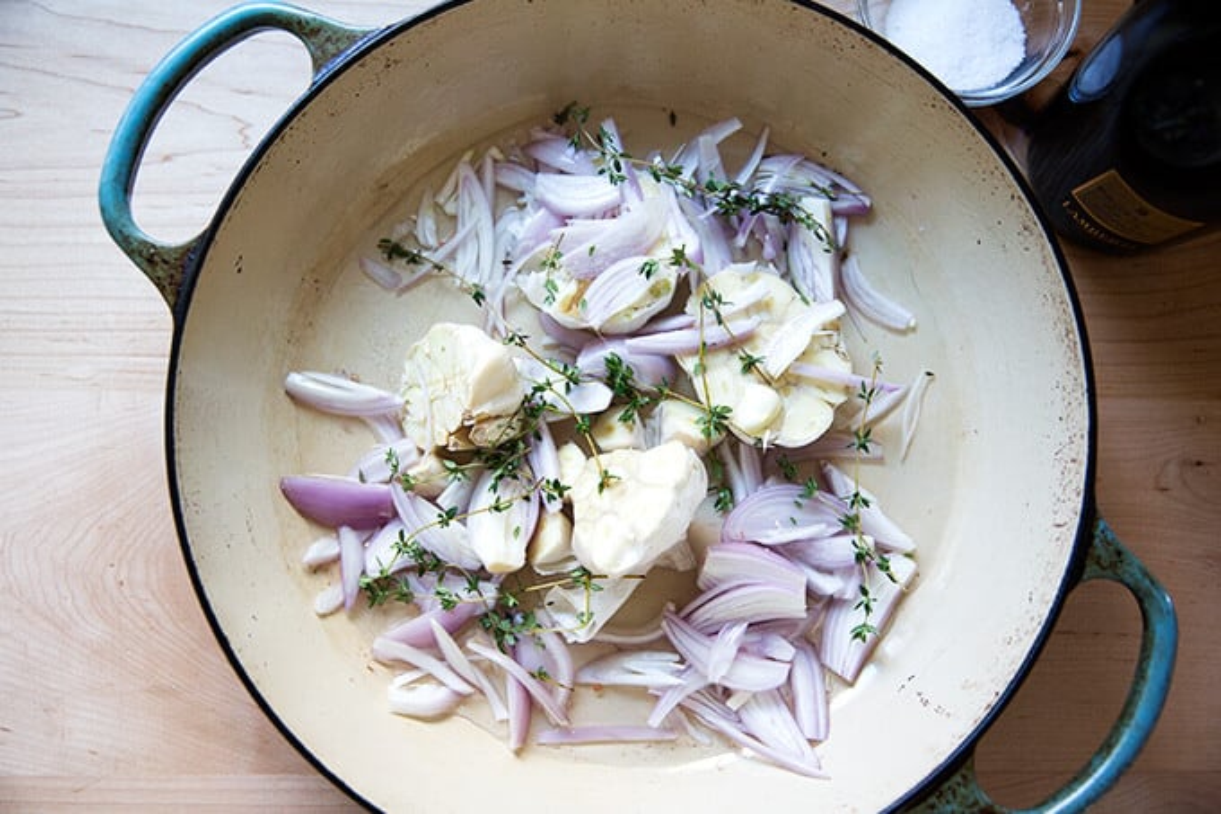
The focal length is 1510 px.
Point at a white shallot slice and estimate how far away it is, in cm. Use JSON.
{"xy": [742, 737], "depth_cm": 51.4}
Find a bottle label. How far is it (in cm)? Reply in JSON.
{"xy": [1126, 212], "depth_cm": 49.4}
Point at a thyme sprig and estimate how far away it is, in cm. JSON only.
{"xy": [859, 505], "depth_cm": 51.8}
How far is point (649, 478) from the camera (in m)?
0.49
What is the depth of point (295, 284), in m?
0.53
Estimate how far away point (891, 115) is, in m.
0.52
